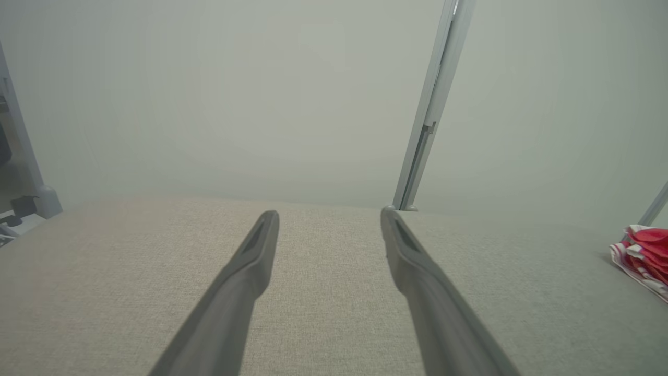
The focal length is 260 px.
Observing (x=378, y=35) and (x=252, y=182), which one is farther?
(x=252, y=182)

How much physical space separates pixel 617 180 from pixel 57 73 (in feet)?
5.425

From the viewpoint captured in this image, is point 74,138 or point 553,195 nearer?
point 74,138

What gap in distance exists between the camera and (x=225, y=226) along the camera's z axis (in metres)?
0.361

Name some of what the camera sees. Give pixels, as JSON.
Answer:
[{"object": "garment", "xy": [644, 253]}]

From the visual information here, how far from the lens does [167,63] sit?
1.853ft

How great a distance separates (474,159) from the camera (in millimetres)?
776

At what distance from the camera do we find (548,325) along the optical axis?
0.859ft

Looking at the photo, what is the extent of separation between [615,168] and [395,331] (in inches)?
43.40

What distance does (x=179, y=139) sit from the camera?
638 mm

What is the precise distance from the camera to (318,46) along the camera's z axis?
59.6 cm

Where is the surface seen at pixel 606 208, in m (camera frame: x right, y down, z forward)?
(1.002, 0.037, 0.894)

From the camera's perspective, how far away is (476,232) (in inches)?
17.41

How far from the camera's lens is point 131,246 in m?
0.303

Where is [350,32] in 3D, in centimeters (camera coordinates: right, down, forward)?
(4.2, -38.8, 59.3)

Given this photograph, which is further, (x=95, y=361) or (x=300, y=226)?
(x=300, y=226)

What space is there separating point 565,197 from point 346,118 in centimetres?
81.7

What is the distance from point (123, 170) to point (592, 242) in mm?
1072
